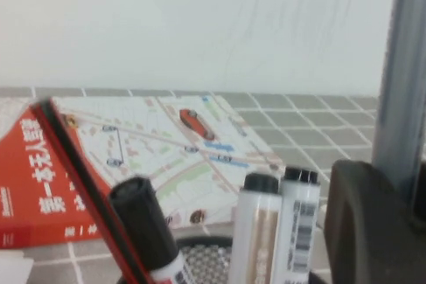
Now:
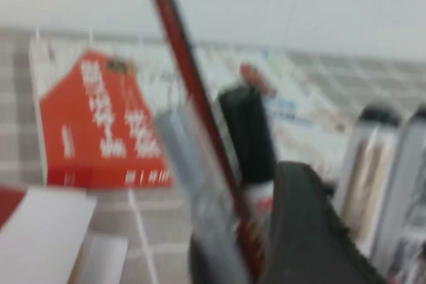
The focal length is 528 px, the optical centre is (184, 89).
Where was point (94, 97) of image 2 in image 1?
[33, 155]
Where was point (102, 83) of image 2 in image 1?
[42, 139]
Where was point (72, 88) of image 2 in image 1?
[11, 148]
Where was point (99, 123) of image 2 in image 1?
[38, 181]
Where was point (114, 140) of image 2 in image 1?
[53, 196]
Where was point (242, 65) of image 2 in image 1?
[182, 112]
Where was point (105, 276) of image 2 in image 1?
out of view
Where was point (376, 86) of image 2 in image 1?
[310, 122]
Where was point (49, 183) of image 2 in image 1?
out of view
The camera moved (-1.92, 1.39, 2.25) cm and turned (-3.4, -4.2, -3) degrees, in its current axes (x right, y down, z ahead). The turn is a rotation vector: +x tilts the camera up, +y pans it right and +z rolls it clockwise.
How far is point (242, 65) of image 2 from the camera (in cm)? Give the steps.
Same point in image 1: (182, 112)
Lens distortion: small
Without the rotation = (182, 112) rotated by (3.4, 4.2, 3) degrees = (220, 82)
Shift in x = 220 - 242 = -22 px
Pixels from centre = 220 - 184 = 36 px
Depth = (focal length * move right - pixels from centre * move ahead) / shift = (528 * (-1.92) - 36 * 2.25) / (-22) = (-1013.76 - 81) / (-22) = -1094.76 / (-22) = 49.8 cm
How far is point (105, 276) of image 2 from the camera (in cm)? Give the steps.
Same point in image 1: out of view, so can't triangulate
Depth ≈ 26.7 cm
